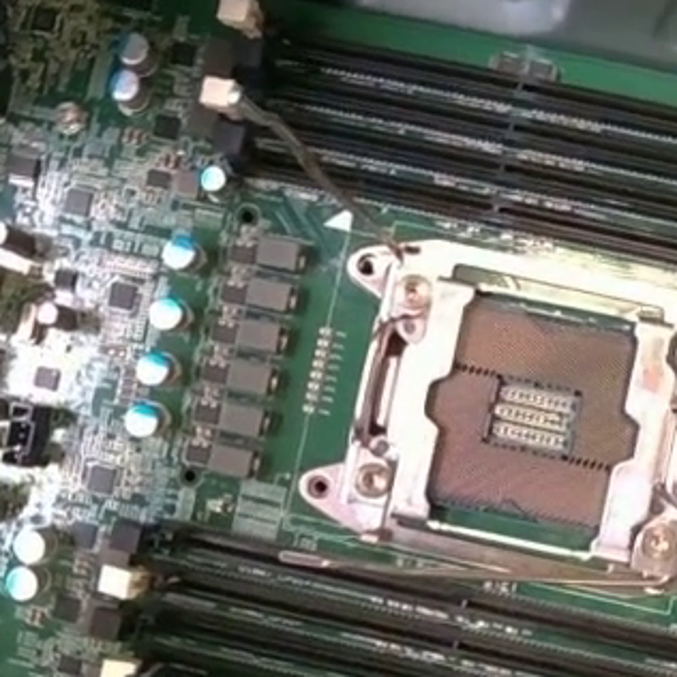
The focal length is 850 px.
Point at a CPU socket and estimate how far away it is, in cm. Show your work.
Position in the image: (540, 393)
Opposite edges: (497, 579), (567, 255)
Size in pixels = √((567 - 497)² + (579 - 255)²) = 331 px
Actual size ≈ 8.2 cm
Depth = focal length × actual size / size in pixels = 850 × 8.2 / 331 = 21.1 cm
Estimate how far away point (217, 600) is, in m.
0.206
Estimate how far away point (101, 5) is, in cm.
21.6
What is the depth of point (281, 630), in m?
0.209
